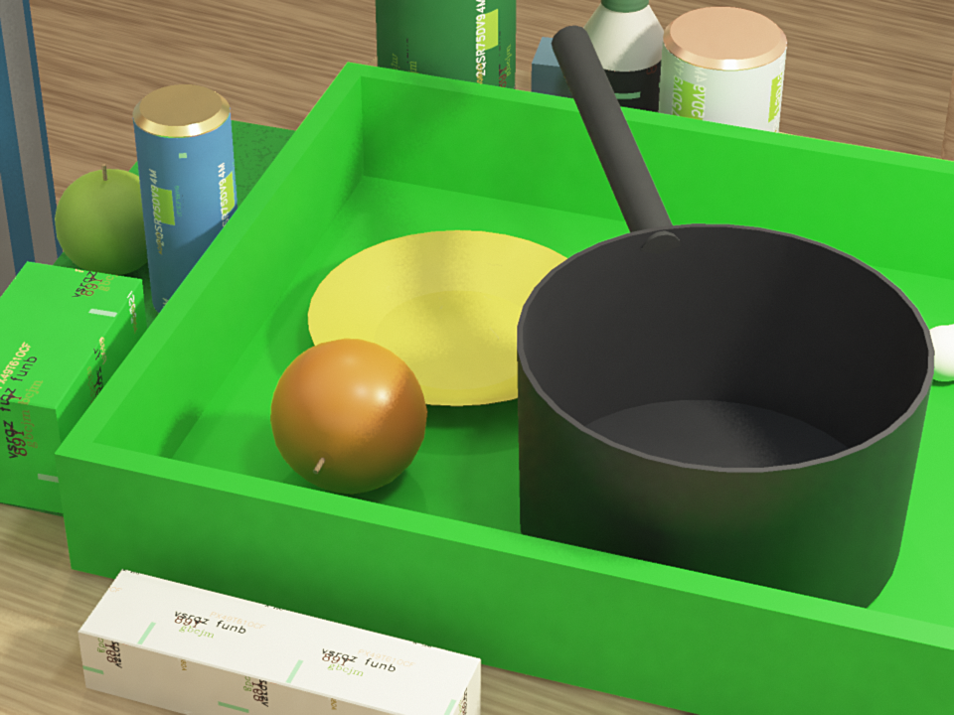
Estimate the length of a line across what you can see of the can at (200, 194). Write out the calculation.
Actual size ≈ 5.2 cm
Edge pixels: (142, 201), (235, 191)
Size in pixels = √((235 − 142)² + (201 − 191)²) = 94 px
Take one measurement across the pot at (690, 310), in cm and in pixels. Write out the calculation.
Actual size ≈ 19.6 cm
Edge pixels: (539, 282), (934, 357)
Size in pixels = √((934 − 539)² + (357 − 282)²) = 402 px
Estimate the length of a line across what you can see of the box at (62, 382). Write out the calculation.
Actual size ≈ 13.5 cm
Edge pixels: (42, 510), (80, 270)
Size in pixels = √((80 − 42)² + (510 − 270)²) = 243 px
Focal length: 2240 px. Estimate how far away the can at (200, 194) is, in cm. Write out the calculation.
Distance from the camera = focal length × actual size ÷ size in pixels = 2240 × 5.2 ÷ 94 = 123.9 cm
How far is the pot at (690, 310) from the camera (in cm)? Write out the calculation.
Distance from the camera = focal length × actual size ÷ size in pixels = 2240 × 19.6 ÷ 402 = 109.2 cm
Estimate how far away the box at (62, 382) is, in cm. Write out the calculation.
Distance from the camera = focal length × actual size ÷ size in pixels = 2240 × 13.5 ÷ 243 = 124.4 cm
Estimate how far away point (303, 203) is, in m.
1.311
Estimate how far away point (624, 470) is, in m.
1.012
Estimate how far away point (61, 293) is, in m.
1.190
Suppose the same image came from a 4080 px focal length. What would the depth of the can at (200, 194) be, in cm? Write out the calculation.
Distance from the camera = focal length × actual size ÷ size in pixels = 4080 × 5.2 ÷ 94 = 225.7 cm
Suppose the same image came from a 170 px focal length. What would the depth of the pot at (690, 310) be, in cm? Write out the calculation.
Distance from the camera = focal length × actual size ÷ size in pixels = 170 × 19.6 ÷ 402 = 8.3 cm
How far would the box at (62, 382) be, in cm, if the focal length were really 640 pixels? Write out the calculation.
Distance from the camera = focal length × actual size ÷ size in pixels = 640 × 13.5 ÷ 243 = 35.6 cm
